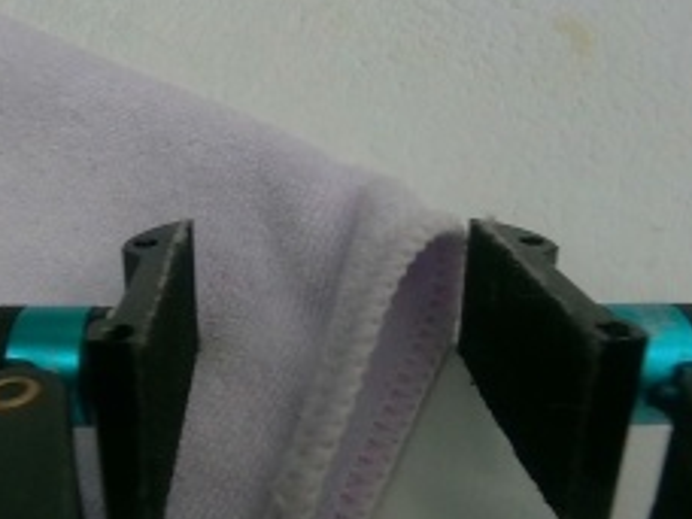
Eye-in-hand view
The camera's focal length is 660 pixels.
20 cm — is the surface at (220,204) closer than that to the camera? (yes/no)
yes
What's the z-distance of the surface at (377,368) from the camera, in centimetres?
Estimated at 9.3 cm.
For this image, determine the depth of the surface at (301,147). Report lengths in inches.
I'd say 4.8 in.
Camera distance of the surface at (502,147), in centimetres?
Depth: 13.0 cm.
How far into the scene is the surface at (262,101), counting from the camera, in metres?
I'd estimate 0.131 m.
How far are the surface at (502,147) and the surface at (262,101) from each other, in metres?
Roughly 0.047 m in a straight line.
